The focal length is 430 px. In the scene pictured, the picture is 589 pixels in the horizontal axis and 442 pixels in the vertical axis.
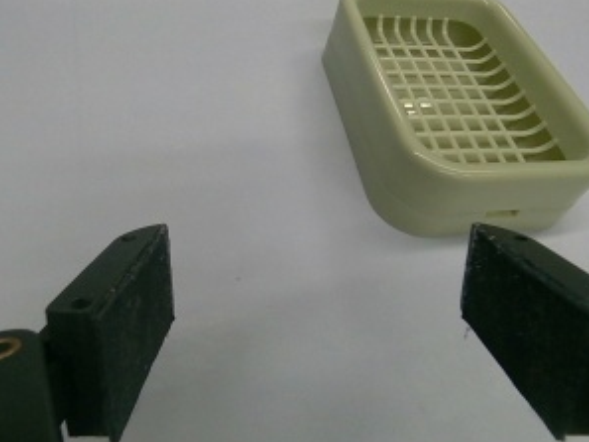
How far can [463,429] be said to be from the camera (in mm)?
129

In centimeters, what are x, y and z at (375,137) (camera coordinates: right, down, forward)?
(3.1, -3.2, 16.6)

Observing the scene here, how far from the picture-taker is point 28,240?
143 mm

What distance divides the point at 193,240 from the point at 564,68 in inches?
9.02

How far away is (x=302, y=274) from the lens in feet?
0.50

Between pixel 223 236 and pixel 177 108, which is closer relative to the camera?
pixel 223 236

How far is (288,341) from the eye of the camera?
0.14 meters

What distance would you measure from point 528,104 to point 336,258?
114 mm

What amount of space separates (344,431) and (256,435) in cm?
2.5

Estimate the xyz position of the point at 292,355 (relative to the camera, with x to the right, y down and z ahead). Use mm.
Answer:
(-1, 42, 135)

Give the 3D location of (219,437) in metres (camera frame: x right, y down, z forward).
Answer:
(-0.021, 0.061, 0.118)

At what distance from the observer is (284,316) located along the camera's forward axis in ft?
0.46

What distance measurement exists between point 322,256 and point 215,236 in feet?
0.13

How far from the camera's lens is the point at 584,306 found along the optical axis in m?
0.07

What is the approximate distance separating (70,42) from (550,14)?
0.934 ft

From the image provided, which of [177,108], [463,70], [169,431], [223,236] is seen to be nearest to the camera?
[169,431]

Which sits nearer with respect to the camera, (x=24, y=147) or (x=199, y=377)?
(x=199, y=377)

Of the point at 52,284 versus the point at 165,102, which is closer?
the point at 52,284

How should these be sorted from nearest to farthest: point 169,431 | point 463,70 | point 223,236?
point 169,431, point 223,236, point 463,70

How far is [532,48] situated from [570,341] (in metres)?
0.17

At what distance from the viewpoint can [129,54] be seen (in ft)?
0.67

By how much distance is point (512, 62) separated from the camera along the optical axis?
0.20 meters

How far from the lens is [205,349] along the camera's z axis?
13.2 cm
